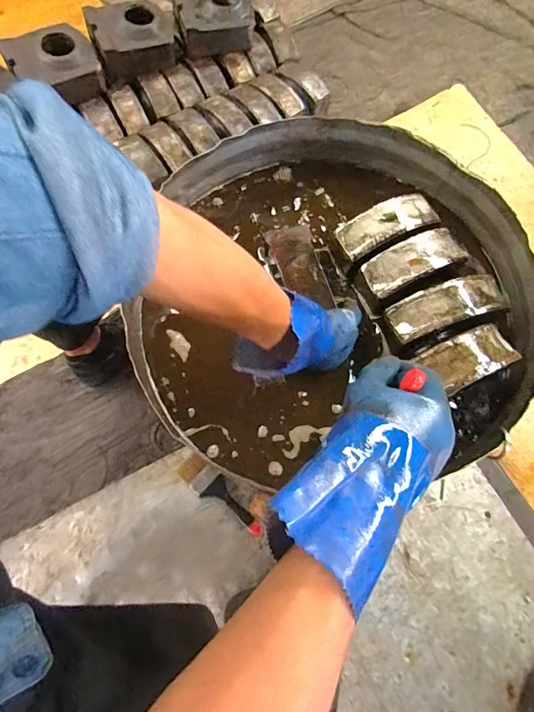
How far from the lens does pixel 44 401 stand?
2.912 ft

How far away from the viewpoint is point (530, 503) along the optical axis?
0.866 m

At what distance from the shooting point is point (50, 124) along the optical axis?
0.667 feet

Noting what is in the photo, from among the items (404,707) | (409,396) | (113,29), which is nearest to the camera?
(409,396)

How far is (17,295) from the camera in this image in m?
0.215

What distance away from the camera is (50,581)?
2.485 feet

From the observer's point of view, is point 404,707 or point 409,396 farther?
point 404,707

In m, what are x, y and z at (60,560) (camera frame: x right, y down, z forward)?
(-0.401, 0.397, 0.771)

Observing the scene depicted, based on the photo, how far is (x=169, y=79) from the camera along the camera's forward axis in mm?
1004

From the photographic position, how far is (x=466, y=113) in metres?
1.245

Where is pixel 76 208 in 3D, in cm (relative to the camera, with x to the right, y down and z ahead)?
(-9.9, -7.7, 20.7)

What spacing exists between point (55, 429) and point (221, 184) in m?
0.618

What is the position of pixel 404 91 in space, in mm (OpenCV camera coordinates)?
(457, -875, 1311)

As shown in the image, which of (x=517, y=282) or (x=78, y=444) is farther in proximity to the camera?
(x=78, y=444)

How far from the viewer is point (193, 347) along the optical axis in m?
0.590

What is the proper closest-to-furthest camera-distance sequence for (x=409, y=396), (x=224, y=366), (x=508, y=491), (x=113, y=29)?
1. (x=409, y=396)
2. (x=224, y=366)
3. (x=508, y=491)
4. (x=113, y=29)

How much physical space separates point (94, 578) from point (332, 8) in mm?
1897

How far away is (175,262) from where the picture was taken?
11.05 inches

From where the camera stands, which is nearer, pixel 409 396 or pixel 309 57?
pixel 409 396

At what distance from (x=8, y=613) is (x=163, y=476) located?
1.523 ft

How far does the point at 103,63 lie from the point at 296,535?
118.4 centimetres

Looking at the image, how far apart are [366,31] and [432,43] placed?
235mm

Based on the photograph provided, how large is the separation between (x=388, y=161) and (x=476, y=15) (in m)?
1.393
